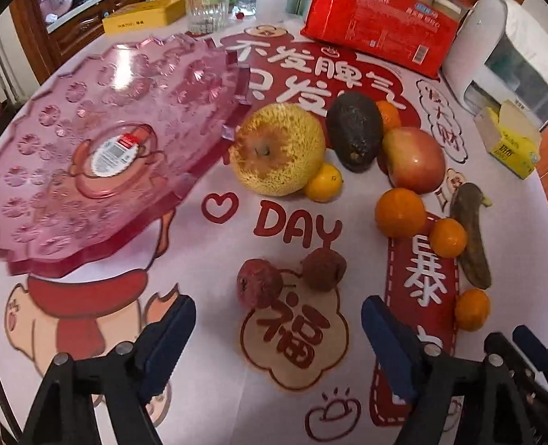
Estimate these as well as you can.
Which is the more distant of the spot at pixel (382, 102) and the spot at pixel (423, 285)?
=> The spot at pixel (382, 102)
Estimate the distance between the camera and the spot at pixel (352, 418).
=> Approx. 5.5 in
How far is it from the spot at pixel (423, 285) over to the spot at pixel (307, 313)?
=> Approx. 4.5 in
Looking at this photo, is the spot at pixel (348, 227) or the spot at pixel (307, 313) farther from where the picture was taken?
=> The spot at pixel (348, 227)
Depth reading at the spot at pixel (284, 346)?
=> Approx. 6.3 in
